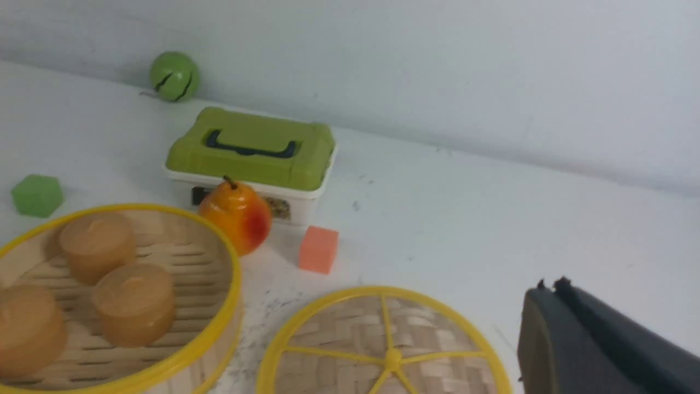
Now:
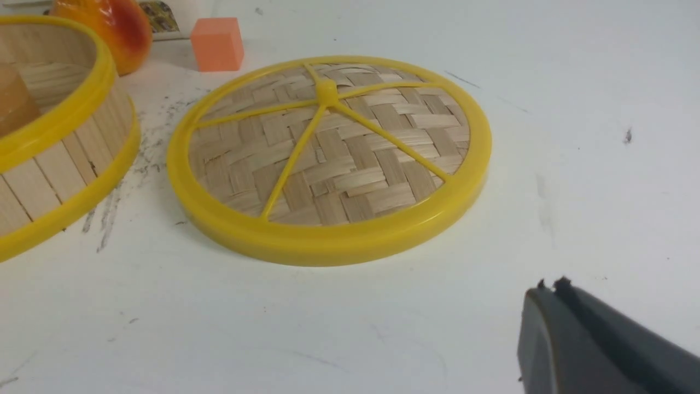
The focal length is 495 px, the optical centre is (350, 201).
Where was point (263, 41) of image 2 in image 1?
[353, 245]
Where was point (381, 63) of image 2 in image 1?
[444, 314]
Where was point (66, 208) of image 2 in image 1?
out of view
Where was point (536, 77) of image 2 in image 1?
hidden
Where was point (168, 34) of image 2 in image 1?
[281, 220]
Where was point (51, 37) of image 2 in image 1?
[195, 232]
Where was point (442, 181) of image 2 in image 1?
out of view
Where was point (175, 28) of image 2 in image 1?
[288, 218]
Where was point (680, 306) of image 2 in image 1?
out of view
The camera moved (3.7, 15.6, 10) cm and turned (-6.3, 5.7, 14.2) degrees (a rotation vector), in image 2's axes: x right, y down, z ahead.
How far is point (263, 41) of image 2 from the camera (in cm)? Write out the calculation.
Match in image 1: (353, 245)
Lens distortion: small
With the camera's turn undone = (353, 245) rotated by (6.3, -5.7, -14.2) degrees = (308, 195)
Disparity in y = 195 - 41 = 154 px
Pixels from centre = 195 - 201 = -6 px
Depth = (focal length * move down - pixels from centre * move ahead) / disparity = (495 * 15.6 - (-6) * 10) / 154 = (7722 - (-60)) / 154 = 7782 / 154 = 50.5 cm
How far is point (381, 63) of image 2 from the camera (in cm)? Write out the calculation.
Match in image 1: (444, 314)
Lens distortion: small
With the camera's turn undone = (444, 314) rotated by (6.3, -5.7, -14.2) degrees = (410, 238)
Disparity in y = 238 - 63 = 175 px
Pixels from centre = 238 - 201 = 37 px
Depth = (focal length * move down - pixels from centre * move ahead) / disparity = (495 * 15.6 - 37 * 10) / 175 = (7722 - 370) / 175 = 7352 / 175 = 42.0 cm
